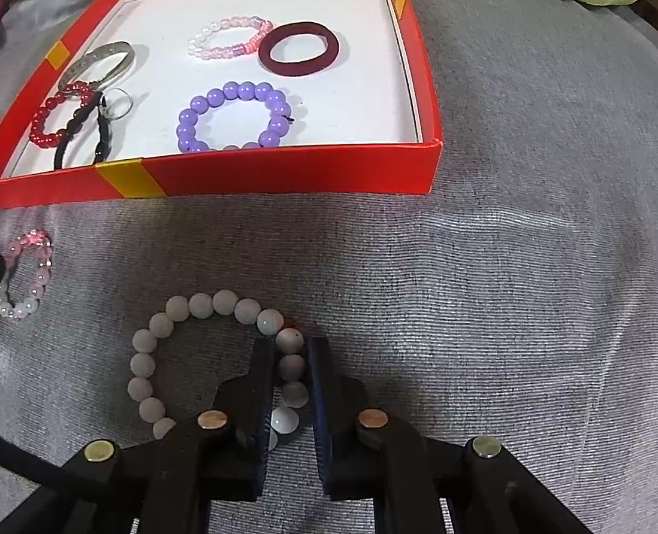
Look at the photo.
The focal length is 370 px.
Prompt: What is the distance between the camera and the point at <323, 312> in mm?
Response: 133

Prompt: i need the depth for the point at <304, 443>
Answer in mm.
Response: 116

Prompt: Taking 300 mm as the threshold, is the point at <277, 357> beyond it from the camera? (yes/no)
Response: No

Prompt: Does the gap between the lens and the point at <456, 255> exceed 70 mm? (yes/no)
Response: Yes

Prompt: Depth comparison between the point at <534, 48> and the point at <529, 146>: which is farther?
Response: point at <534, 48>

